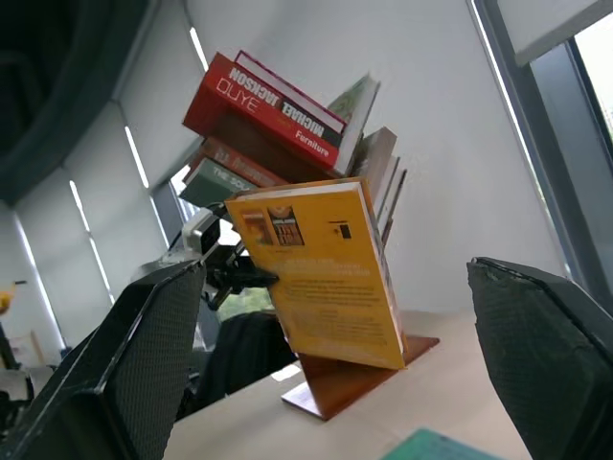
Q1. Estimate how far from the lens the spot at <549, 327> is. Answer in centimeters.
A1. 6.7 cm

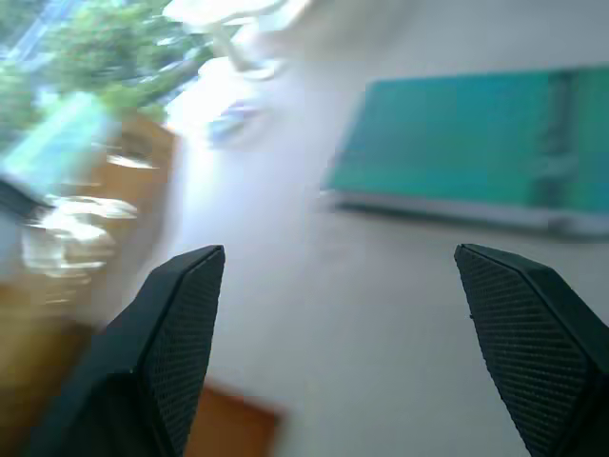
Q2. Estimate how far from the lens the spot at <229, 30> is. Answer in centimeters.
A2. 58.9 cm

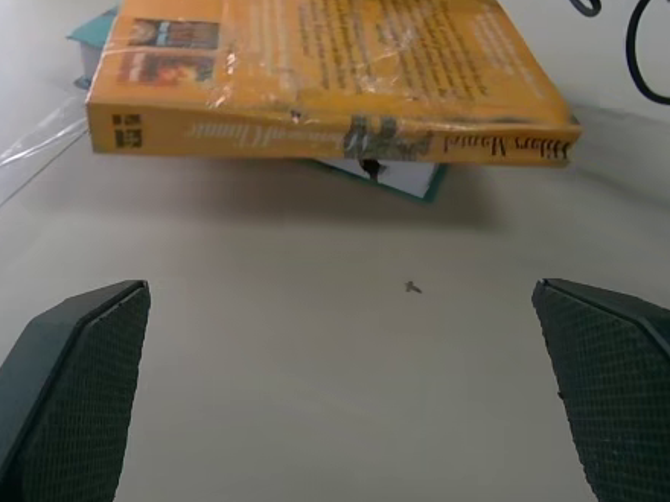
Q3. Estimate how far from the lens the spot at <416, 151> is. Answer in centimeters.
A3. 28.4 cm

